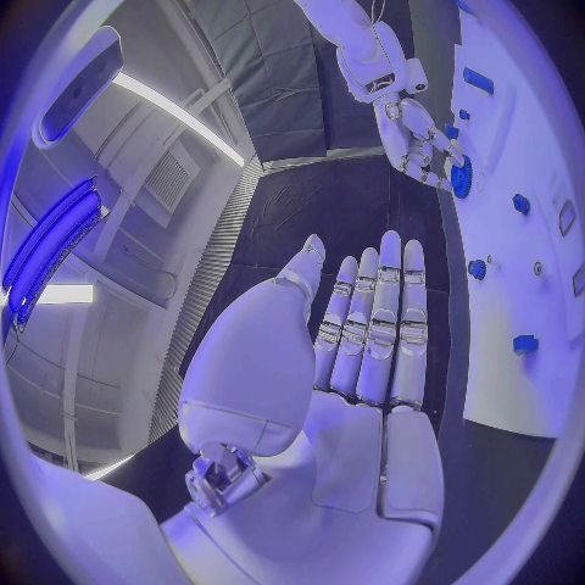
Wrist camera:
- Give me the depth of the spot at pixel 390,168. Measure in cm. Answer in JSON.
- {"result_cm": 86.3}
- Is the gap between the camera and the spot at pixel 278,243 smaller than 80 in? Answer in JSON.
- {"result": true}
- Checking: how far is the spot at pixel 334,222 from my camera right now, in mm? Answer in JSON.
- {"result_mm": 900}
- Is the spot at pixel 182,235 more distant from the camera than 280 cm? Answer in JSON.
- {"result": false}
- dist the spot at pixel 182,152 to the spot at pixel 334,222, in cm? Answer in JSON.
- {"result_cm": 221.9}
